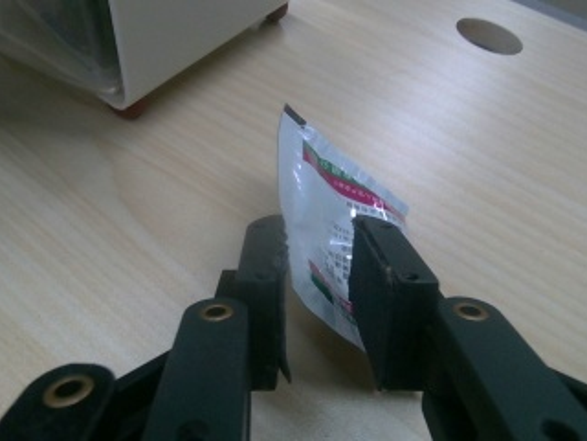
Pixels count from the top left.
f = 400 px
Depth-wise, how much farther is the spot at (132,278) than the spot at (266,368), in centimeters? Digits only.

5.5

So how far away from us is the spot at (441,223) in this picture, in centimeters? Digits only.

17.2

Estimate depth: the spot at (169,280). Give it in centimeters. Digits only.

13.4

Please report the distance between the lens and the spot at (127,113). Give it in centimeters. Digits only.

17.2

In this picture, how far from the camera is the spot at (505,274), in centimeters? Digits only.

16.2

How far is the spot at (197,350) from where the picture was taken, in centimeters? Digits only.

6.0

